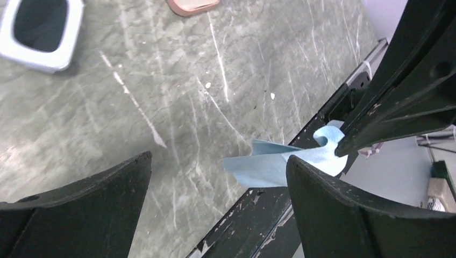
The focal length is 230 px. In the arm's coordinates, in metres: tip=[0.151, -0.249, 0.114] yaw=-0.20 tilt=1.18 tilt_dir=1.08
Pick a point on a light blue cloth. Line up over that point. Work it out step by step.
Light blue cloth: at (257, 169)
Where the gripper would land: (161, 164)
Gap right in the picture ≈ 0.060 m
Gap up in the picture ≈ -0.005 m
Picture right, in the arm's axes = (cos(yaw), sin(yaw)) = (cos(-0.20), sin(-0.20)) = (0.980, -0.199)
Picture up, in the arm's axes = (-sin(yaw), cos(yaw)) = (0.199, 0.980)
Move = gap right * picture right + gap up * picture up = 0.060 * (0.980, -0.199) + (-0.005) * (0.199, 0.980) = (0.058, -0.017) m
Target = tip + move = (0.151, -0.249) + (0.058, -0.017) = (0.209, -0.266) m
Length of the move = sqrt(0.058^2 + (-0.017)^2) = 0.060 m
Lined up before the move (within 0.02 m)? 0.060 >= 0.02, so no
